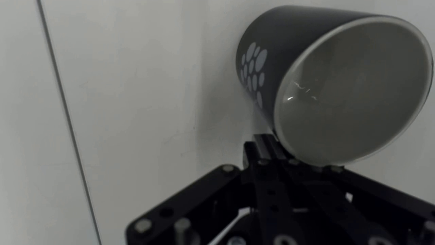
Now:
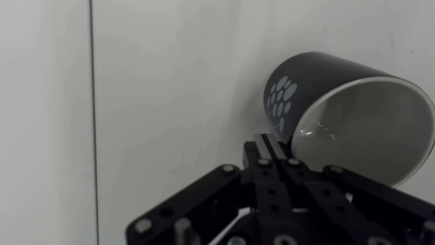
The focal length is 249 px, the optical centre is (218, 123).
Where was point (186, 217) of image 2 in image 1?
on the gripper
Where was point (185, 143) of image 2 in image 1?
[176, 106]
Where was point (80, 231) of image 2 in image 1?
[75, 226]
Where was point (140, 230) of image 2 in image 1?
on the gripper
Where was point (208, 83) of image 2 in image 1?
[193, 29]
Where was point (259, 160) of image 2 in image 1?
on the gripper
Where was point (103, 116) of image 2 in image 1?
[72, 89]
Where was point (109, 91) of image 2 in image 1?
[73, 55]
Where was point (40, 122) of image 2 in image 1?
out of view
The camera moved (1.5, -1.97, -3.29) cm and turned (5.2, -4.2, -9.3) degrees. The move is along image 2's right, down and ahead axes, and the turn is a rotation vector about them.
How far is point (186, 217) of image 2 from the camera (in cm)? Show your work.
In image 1: it moves with the camera, so can't triangulate
Depth ≈ 8.9 cm
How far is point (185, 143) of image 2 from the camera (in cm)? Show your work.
In image 1: (176, 106)
Lens distortion: small
Without the rotation = (176, 106) rotated by (-5.2, 4.2, 9.3) degrees = (196, 124)
Disparity in y = 124 - 143 = -19 px
Pixels from centre = 124 - 123 = 1 px
Depth = (focal length · move down - pixels from centre · move ahead) / disparity = (249 · (-1.97) - 1 · (-3.29)) / (-19) = (-490.53 - (-3.29)) / (-19) = -487.24 / (-19) = 25.6 cm
